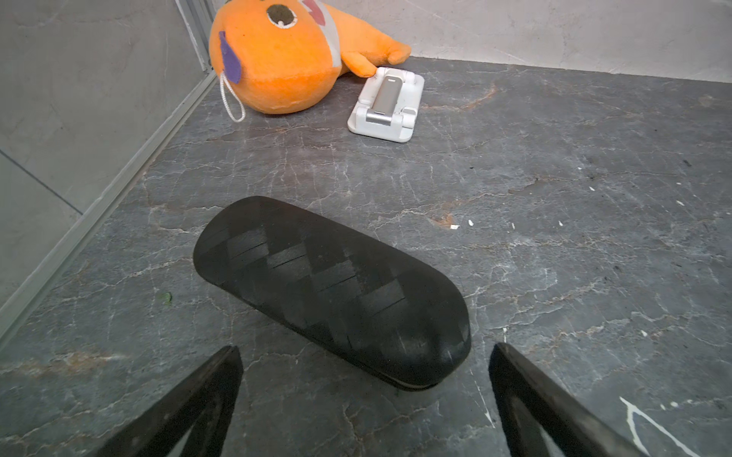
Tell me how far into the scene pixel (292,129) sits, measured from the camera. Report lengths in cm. approx. 25.2 centimeters
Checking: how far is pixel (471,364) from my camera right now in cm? approx. 14.8 centimeters
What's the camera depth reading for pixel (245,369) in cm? approx. 14.2 centimeters
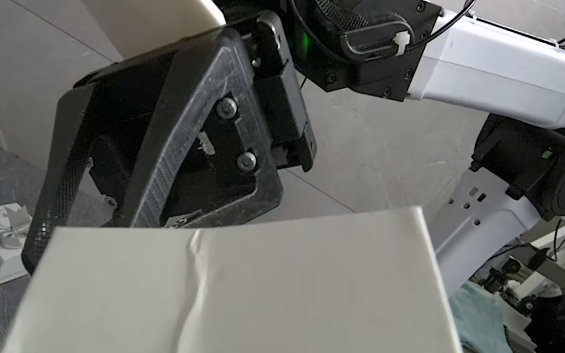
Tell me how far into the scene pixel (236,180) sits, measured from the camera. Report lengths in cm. approx. 17.0 centimeters
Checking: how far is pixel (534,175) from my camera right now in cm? approx. 40.1 centimeters
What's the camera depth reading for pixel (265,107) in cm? approx. 18.8 centimeters
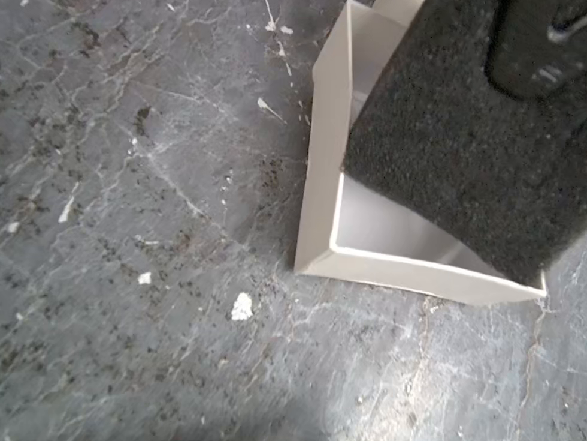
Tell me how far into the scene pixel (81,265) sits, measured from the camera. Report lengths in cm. approx. 11.3 centimeters
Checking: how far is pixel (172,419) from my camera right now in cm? approx. 10.6 centimeters
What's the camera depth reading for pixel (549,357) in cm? approx. 14.7 centimeters
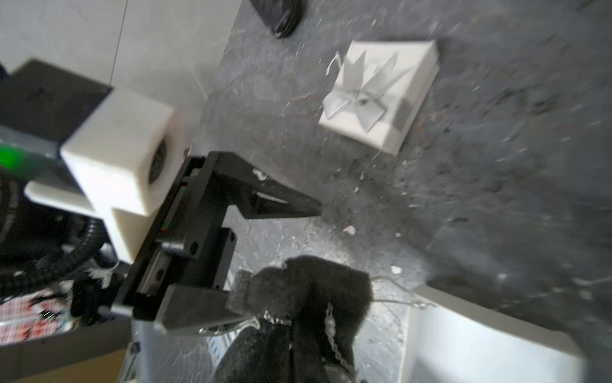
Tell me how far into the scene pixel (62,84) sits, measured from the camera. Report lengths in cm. approx. 6.8 centimeters
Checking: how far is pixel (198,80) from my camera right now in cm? approx. 56.7 centimeters
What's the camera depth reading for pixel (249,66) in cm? approx. 39.8 centimeters
